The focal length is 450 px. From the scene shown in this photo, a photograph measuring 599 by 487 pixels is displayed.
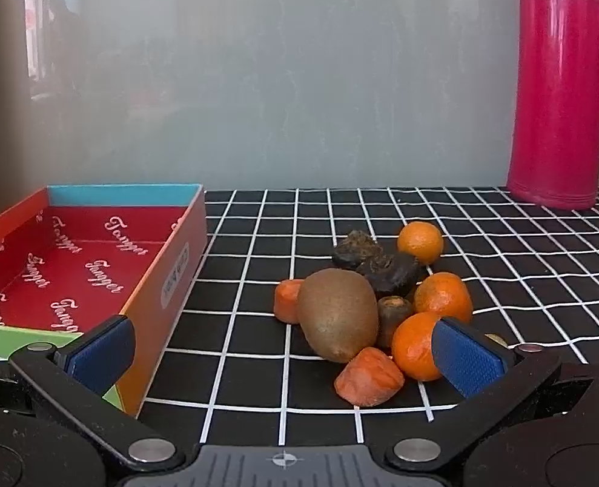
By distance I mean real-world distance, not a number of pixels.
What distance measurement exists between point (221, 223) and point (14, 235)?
0.218m

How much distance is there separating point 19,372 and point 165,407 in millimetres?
166

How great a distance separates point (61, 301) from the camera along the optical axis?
31.9 centimetres

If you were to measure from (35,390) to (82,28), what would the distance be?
620 millimetres

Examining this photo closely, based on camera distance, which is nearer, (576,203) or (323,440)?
(323,440)

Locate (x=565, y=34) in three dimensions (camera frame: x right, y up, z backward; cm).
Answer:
(33.3, 25.0, -44.1)

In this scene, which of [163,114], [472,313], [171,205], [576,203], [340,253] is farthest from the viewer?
[163,114]

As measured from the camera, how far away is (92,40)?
1.770 feet

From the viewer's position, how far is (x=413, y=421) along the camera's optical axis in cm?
22.4

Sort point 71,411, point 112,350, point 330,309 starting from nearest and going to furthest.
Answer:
point 71,411, point 112,350, point 330,309

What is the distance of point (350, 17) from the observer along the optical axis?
21.14 inches

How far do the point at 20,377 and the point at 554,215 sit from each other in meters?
0.562

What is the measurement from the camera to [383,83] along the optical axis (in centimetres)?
57.1

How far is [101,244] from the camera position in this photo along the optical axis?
41.6 centimetres

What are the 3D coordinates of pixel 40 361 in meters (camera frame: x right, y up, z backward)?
(-0.056, -0.027, -0.084)

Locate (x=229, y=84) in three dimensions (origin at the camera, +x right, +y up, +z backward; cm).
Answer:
(-9.3, 21.1, -57.0)

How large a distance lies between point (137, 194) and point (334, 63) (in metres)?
0.316

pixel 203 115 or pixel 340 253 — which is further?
pixel 203 115

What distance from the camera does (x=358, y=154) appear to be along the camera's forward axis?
0.607m

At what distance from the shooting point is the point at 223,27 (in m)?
0.540

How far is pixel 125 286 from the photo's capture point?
345 millimetres

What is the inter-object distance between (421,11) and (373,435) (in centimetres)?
53.1
